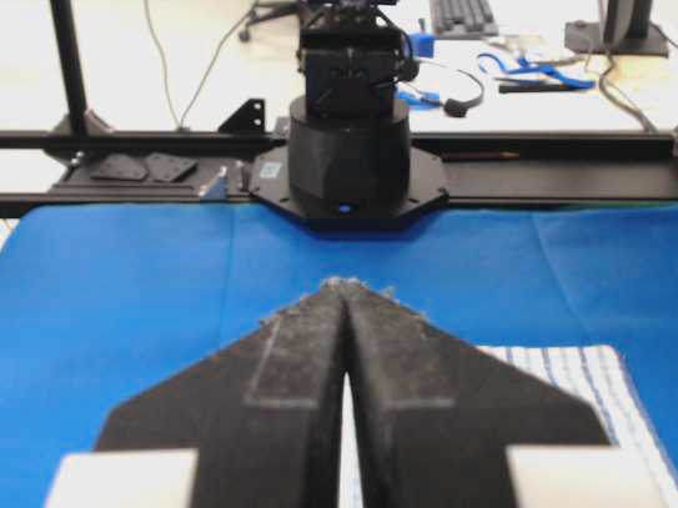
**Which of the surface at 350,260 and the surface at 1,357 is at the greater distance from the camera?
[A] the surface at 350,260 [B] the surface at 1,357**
A

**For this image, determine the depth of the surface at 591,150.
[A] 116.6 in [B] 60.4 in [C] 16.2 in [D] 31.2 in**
D

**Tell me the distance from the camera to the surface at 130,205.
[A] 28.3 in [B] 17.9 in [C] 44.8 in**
A

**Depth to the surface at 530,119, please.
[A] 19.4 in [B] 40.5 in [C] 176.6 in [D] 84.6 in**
B

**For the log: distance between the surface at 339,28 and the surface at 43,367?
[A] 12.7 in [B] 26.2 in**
A

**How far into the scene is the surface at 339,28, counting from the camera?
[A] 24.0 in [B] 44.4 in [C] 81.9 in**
A

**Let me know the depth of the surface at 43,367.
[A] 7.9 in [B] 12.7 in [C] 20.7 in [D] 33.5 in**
C

